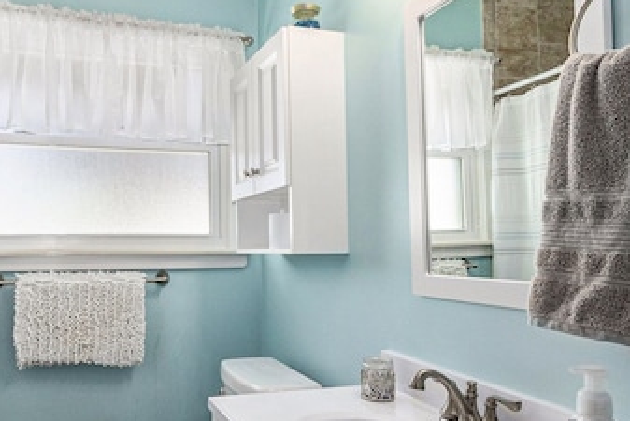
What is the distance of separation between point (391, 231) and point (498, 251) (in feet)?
1.19

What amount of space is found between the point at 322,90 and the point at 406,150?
1.30ft

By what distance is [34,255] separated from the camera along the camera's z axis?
189 centimetres

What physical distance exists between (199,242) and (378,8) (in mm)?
1158

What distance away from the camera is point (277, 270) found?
214 cm

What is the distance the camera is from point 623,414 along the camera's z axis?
91 centimetres

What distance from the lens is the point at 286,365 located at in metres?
2.00

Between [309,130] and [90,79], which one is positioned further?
[90,79]

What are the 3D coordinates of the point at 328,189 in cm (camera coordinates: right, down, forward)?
(3, -6, 167)

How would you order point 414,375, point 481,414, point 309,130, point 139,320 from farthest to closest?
point 139,320
point 309,130
point 414,375
point 481,414

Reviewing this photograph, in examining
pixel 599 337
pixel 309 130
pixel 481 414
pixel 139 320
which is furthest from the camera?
pixel 139 320

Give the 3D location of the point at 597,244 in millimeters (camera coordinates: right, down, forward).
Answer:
(373, 50, 805)

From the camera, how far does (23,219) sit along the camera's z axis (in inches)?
77.7

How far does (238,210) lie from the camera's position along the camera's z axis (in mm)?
2123

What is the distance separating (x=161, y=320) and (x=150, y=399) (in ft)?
1.04

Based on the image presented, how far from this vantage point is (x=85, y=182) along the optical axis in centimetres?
209

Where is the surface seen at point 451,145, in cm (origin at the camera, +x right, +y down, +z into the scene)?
(29, -14, 130)

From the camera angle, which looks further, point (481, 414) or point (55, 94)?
point (55, 94)

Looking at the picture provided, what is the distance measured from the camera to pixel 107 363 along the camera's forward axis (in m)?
1.90

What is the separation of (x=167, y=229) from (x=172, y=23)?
823mm

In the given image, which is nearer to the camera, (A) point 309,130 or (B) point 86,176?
(A) point 309,130

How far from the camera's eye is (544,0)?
1.10m

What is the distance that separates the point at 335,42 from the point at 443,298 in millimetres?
869
